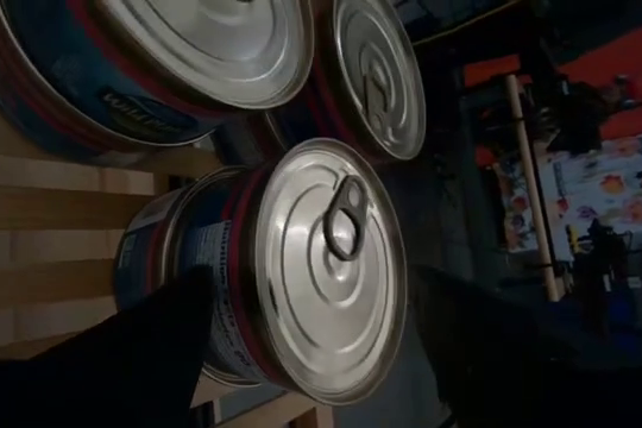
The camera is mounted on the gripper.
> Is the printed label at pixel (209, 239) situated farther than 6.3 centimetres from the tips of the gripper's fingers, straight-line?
No
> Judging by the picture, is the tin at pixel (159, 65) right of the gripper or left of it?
Left
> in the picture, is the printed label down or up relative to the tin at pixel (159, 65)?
Down
